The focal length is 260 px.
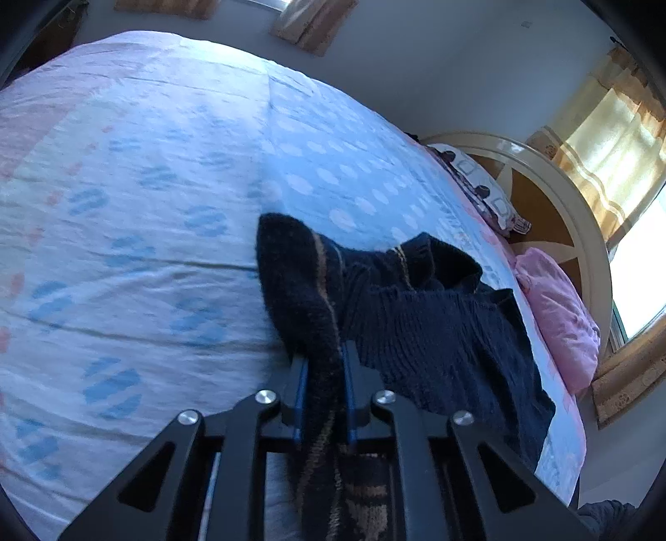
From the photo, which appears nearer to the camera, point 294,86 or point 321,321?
point 321,321

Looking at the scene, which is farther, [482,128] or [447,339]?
[482,128]

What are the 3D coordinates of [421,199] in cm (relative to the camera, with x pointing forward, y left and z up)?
(43.2, -17.8, 15.8)

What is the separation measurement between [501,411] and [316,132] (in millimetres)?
422

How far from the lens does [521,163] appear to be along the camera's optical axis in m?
0.923

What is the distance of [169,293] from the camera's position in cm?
10.4

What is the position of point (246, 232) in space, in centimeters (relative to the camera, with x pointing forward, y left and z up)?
(15.3, 5.0, 3.3)

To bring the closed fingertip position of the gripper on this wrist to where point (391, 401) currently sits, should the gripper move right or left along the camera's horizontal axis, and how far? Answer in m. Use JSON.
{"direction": "right", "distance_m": 0.022}

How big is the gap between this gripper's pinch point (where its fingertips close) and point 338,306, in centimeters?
2.5

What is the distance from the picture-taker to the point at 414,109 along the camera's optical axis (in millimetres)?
1612

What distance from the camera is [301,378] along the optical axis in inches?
3.51

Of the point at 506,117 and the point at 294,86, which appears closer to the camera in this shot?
the point at 294,86

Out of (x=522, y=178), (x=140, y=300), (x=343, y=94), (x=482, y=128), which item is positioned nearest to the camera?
(x=140, y=300)

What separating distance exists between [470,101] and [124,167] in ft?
6.327

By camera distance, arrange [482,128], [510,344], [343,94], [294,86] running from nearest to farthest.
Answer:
1. [510,344]
2. [294,86]
3. [343,94]
4. [482,128]

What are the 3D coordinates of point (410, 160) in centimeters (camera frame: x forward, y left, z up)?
(59.8, -22.5, 33.1)

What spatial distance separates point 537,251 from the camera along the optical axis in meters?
0.584

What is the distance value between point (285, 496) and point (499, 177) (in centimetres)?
148.6

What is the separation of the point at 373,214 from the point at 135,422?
10.65 inches

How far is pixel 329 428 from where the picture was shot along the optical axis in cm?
9.5

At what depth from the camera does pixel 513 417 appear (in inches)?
6.54

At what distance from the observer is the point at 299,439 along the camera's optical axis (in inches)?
2.55

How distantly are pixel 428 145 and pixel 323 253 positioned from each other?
1.248 m

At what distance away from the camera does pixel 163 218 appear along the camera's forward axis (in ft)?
0.398

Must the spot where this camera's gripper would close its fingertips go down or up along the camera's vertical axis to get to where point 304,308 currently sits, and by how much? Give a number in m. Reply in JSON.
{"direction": "up", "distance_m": 0.024}

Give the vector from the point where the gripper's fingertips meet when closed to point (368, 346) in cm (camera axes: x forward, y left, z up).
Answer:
(0.6, -2.4, 0.1)

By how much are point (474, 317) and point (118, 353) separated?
271mm
